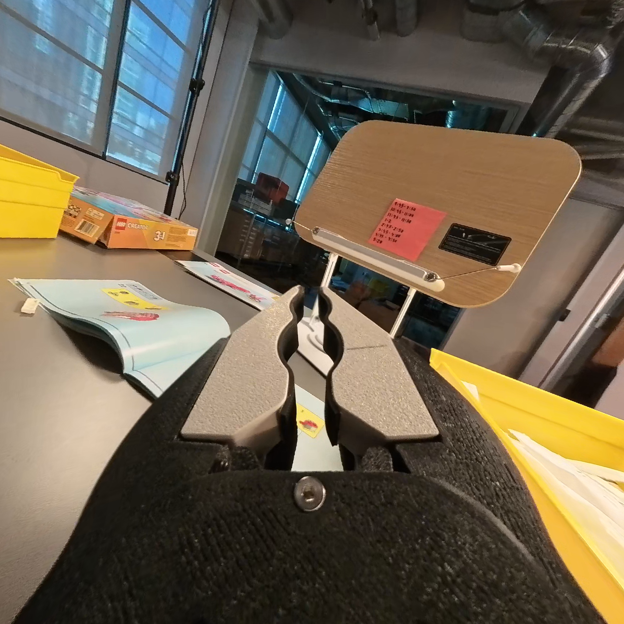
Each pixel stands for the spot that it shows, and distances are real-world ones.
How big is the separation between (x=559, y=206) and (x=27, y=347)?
52.7 centimetres

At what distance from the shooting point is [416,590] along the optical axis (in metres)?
0.039

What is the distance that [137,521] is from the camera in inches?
1.84

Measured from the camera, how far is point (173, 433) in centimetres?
6.5

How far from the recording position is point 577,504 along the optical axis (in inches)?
5.02

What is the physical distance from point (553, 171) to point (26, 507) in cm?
52.3

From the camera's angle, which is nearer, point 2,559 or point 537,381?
point 2,559

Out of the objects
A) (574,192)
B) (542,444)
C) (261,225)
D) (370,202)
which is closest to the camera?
(542,444)

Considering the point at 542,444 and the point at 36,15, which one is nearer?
the point at 542,444

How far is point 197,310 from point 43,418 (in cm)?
17.3

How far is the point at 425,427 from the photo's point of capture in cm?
6.6

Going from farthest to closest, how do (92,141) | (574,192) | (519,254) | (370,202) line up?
(574,192), (92,141), (370,202), (519,254)

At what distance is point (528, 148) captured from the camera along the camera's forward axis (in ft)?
1.077

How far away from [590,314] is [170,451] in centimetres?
439.0

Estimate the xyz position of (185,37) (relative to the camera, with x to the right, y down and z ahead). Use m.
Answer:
(-1.338, -2.906, 2.775)

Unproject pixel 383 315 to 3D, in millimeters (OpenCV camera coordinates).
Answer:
(766, 37, 2824)

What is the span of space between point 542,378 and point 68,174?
4269 millimetres

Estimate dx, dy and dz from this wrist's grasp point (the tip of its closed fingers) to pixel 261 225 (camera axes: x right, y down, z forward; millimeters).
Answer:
(-797, -1339, 3952)

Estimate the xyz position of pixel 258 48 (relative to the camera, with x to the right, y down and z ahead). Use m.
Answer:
(-0.600, -2.962, 2.940)

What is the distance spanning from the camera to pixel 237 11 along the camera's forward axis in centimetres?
286.1

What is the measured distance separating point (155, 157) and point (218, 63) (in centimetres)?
130.8

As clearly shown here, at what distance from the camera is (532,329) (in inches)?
129.69

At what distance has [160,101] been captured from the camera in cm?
283.4

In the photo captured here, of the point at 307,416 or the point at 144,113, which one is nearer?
the point at 307,416

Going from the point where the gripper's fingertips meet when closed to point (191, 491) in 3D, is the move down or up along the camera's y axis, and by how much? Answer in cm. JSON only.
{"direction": "down", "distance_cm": 4.8}

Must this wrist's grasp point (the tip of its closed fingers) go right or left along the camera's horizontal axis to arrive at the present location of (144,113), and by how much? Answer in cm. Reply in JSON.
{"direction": "left", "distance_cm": 176.3}

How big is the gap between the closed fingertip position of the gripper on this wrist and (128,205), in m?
0.612
